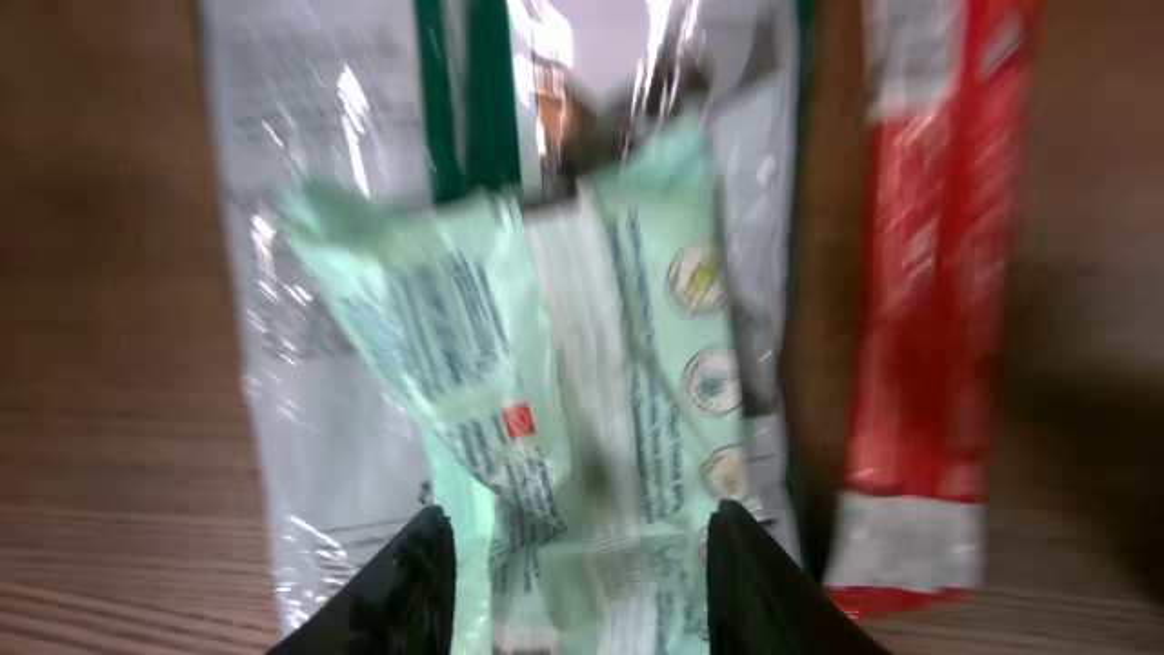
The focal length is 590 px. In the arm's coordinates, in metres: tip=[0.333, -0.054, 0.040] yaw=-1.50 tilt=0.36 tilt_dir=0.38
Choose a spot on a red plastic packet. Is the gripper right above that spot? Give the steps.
Red plastic packet: pixel (948, 44)
Spot straight below the gripper: (596, 469)
Gap right in the image ~ 0.073 m
Gap up in the image ~ 0.091 m
Image right, in the arm's axes = (cos(yaw), sin(yaw)) = (cos(-1.50), sin(-1.50)) = (0.071, -0.997)
Image up, in the arm's axes = (-sin(yaw), cos(yaw)) = (0.997, 0.071)
Move = gap right * image right + gap up * image up = 0.073 * (0.071, -0.997) + 0.091 * (0.997, 0.071) = (0.096, -0.066) m
Target = tip + move = (0.333, -0.054) + (0.096, -0.066) = (0.429, -0.120) m
Length of the move = sqrt(0.096**2 + (-0.066)**2) = 0.116 m
Lined up (within 0.02 m)? 0.116 >= 0.02, so no
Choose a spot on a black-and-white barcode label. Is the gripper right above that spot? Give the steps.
Black-and-white barcode label: pixel (915, 28)
Spot straight below the gripper: (596, 469)
Gap right in the image ~ 0.068 m
Gap up in the image ~ 0.096 m
Image right, in the arm's axes = (cos(yaw), sin(yaw)) = (cos(-1.50), sin(-1.50)) = (0.071, -0.997)
Image up, in the arm's axes = (-sin(yaw), cos(yaw)) = (0.997, 0.071)
Move = gap right * image right + gap up * image up = 0.068 * (0.071, -0.997) + 0.096 * (0.997, 0.071) = (0.101, -0.061) m
Target = tip + move = (0.333, -0.054) + (0.101, -0.061) = (0.434, -0.115) m
Length of the move = sqrt(0.101**2 + (-0.061)**2) = 0.118 m
Lined up (within 0.02 m)? 0.118 >= 0.02, so no
